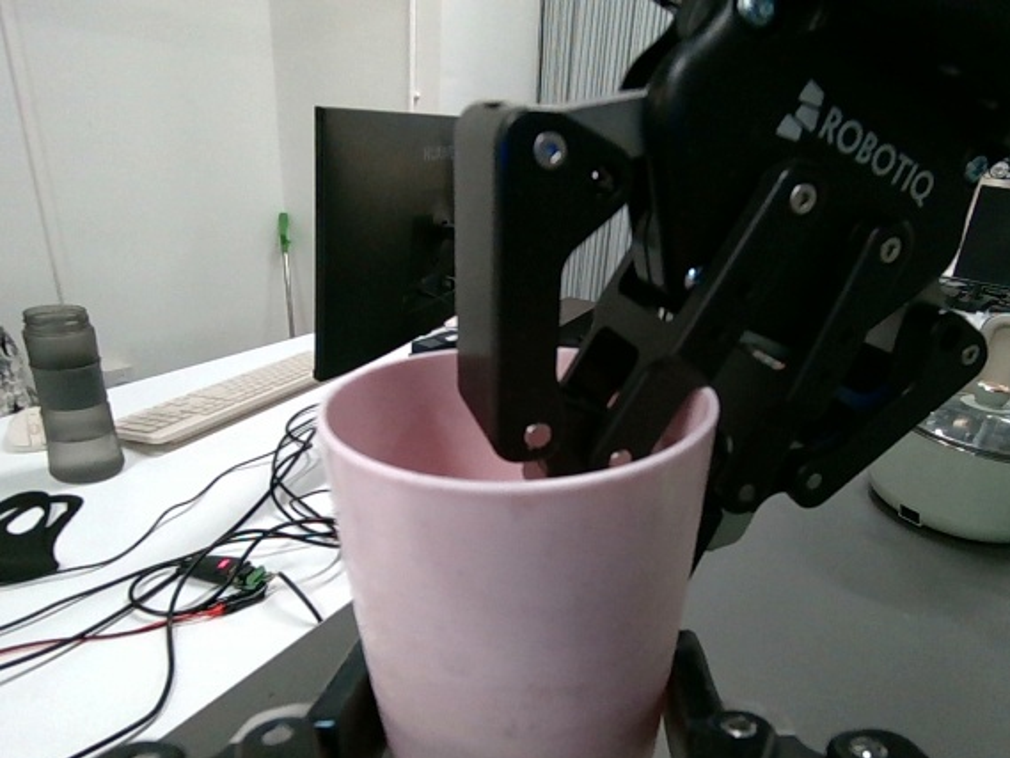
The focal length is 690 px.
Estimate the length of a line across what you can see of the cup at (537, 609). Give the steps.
Actual size ≈ 5.4 cm
Edge pixels: (350, 581), (677, 631)
Apparent size = √((677 − 350)² + (631 − 581)²) = 331 px
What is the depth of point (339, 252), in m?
0.81
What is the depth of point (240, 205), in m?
2.36
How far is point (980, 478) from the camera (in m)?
0.86
